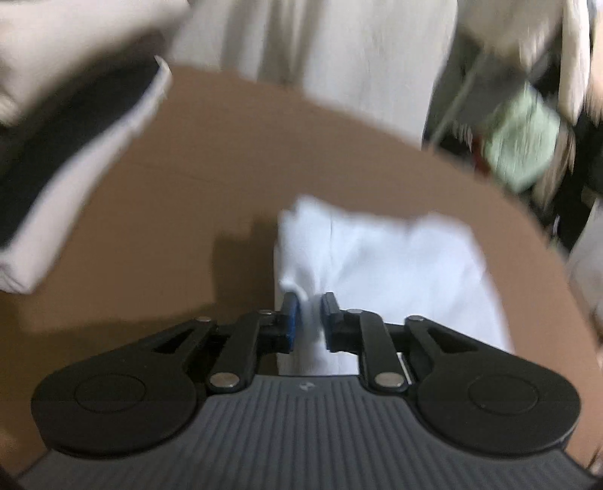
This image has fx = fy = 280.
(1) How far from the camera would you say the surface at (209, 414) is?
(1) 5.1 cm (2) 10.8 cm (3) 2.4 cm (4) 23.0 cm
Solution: (1) 5.1 cm
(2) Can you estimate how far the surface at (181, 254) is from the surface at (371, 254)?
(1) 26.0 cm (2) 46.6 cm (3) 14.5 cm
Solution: (3) 14.5 cm
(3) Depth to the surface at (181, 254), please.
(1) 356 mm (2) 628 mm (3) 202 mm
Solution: (3) 202 mm
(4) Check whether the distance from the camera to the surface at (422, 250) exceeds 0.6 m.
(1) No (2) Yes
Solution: (1) No
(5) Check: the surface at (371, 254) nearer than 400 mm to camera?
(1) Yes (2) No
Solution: (1) Yes
